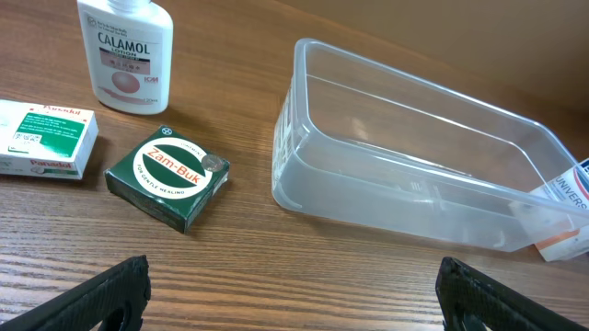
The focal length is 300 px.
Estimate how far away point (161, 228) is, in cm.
21.8
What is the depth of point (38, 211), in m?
0.196
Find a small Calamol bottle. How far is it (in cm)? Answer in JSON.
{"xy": [125, 51], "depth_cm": 22.1}
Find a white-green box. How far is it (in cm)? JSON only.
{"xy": [46, 138], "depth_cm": 19.8}
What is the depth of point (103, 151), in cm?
23.9
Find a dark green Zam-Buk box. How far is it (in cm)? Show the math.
Location: (167, 177)
Edges: (130, 153), (208, 200)
Size in pixels = √((208 - 130)² + (200 - 153)²) = 91 px
Physical size ≈ 6.5 cm
Distance = focal length · physical size / size in pixels = 300 · 6.5 / 91 = 21.4 cm
